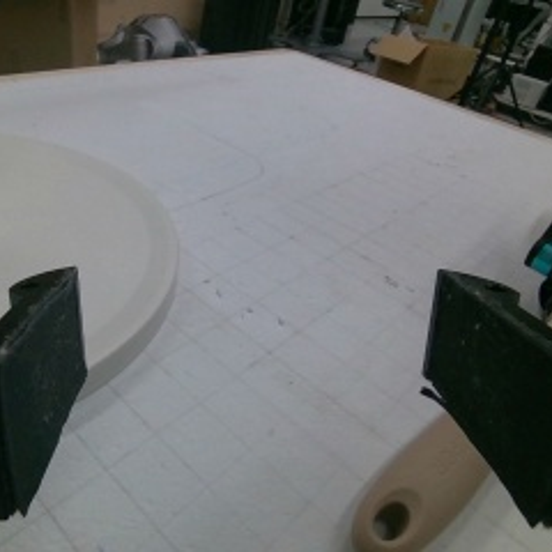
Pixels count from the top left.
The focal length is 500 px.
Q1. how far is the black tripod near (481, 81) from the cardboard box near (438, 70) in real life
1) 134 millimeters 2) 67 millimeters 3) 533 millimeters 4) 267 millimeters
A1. 3

